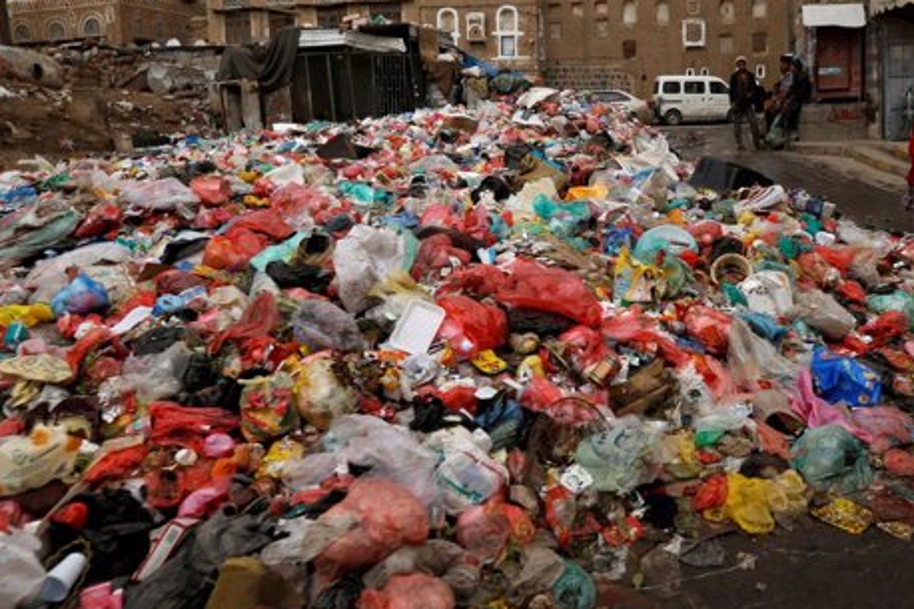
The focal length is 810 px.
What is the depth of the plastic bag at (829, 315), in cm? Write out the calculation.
Endpoints: (797, 292), (849, 334)
Physical size ≈ 38.9 cm
Size in pixels = √((849 − 797)² + (334 − 292)²) = 67 px
Depth = focal length × physical size ÷ size in pixels = 810 × 38.9 ÷ 67 = 470.3 cm
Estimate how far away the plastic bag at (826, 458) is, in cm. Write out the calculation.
Endpoints: (790, 461), (870, 461)
Physical size ≈ 31.7 cm
Size in pixels = 870 − 790 = 80 px
Depth = focal length × physical size ÷ size in pixels = 810 × 31.7 ÷ 80 = 321.0 cm
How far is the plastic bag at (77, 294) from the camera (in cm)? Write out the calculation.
Endpoints: (50, 301), (111, 301)
Physical size ≈ 33.6 cm
Size in pixels = 111 − 50 = 61 px
Depth = focal length × physical size ÷ size in pixels = 810 × 33.6 ÷ 61 = 446.2 cm
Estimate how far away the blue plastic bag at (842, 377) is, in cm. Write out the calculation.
Endpoints: (809, 370), (883, 392)
Physical size ≈ 37.2 cm
Size in pixels = √((883 − 809)² + (392 − 370)²) = 77 px
Depth = focal length × physical size ÷ size in pixels = 810 × 37.2 ÷ 77 = 391.3 cm
